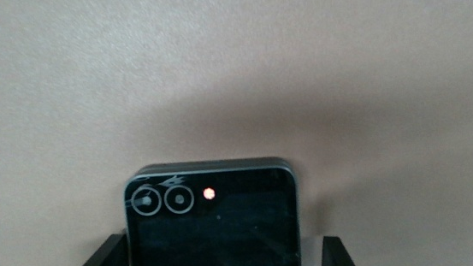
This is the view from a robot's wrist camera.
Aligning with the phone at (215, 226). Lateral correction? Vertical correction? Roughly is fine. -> Left by 0 cm / up by 2 cm.
